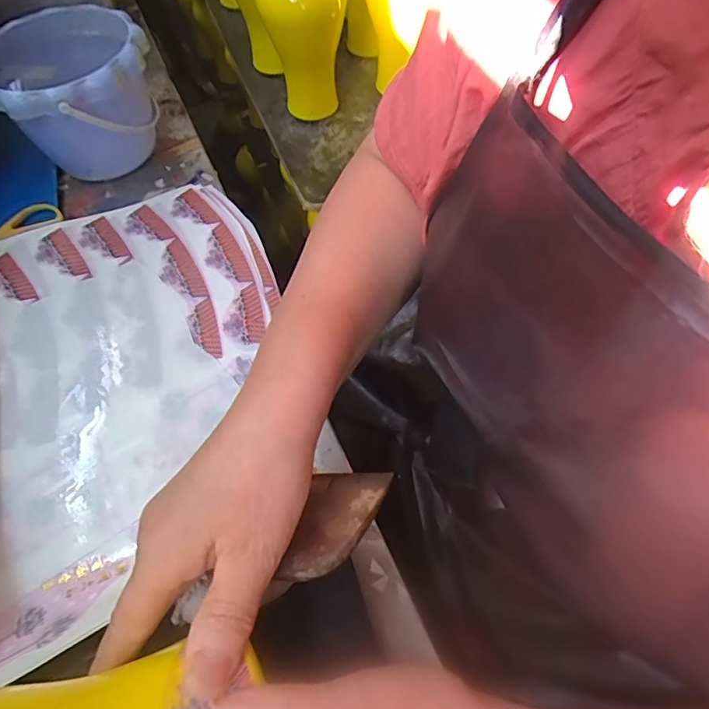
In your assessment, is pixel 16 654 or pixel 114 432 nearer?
pixel 16 654

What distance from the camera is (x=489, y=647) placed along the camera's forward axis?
13.79 inches

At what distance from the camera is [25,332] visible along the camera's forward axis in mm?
430

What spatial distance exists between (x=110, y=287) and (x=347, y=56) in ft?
1.93

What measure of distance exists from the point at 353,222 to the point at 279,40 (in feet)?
1.39

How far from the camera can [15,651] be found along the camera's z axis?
0.28 metres

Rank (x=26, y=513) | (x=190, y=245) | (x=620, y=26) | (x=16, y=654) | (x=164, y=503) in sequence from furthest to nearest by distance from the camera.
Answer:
(x=190, y=245)
(x=26, y=513)
(x=16, y=654)
(x=164, y=503)
(x=620, y=26)

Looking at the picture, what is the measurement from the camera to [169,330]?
1.376 feet

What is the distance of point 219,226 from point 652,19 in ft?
1.29

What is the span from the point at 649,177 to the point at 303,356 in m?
0.16

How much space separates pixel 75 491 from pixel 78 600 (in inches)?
2.89

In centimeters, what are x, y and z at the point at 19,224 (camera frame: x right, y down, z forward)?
(-32.5, -12.6, 48.3)

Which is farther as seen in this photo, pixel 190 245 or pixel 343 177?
pixel 190 245

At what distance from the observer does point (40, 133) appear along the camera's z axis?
45.6 cm

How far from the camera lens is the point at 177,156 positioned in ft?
1.81

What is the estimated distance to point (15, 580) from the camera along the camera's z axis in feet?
1.07

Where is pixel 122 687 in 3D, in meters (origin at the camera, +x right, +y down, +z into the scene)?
(-0.093, 0.133, 0.202)

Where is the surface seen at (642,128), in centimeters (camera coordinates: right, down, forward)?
(10.3, -8.1, 18.1)

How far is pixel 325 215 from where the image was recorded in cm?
32.8

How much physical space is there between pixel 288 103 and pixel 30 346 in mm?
480

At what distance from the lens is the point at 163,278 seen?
454 millimetres

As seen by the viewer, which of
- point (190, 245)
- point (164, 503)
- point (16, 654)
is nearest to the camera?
point (164, 503)

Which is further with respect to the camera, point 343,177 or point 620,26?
point 343,177
